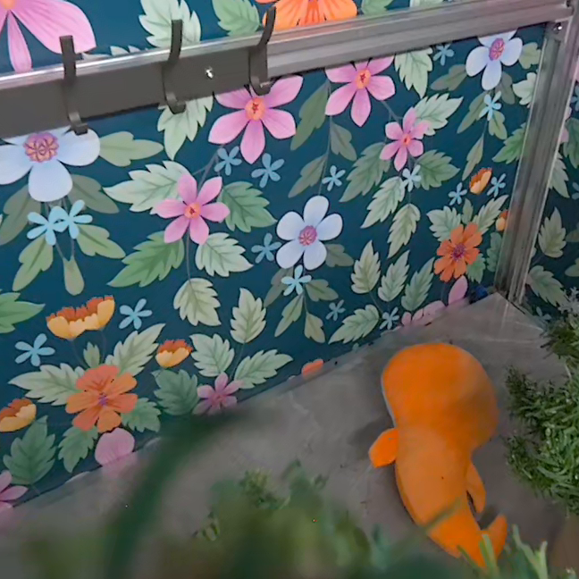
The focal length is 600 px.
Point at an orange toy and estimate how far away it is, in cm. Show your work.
Location: (436, 385)
Edges: (372, 444), (472, 455)
Size in the image = √((472 - 372)² + (455 - 444)²) = 101 px
Real size ≈ 10.2 cm
Distance from the camera = focal length · real size / size in the image = 600 · 10.2 / 101 = 60.6 cm
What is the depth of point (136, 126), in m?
0.51
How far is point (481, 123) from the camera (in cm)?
74.0
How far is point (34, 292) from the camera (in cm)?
53.1
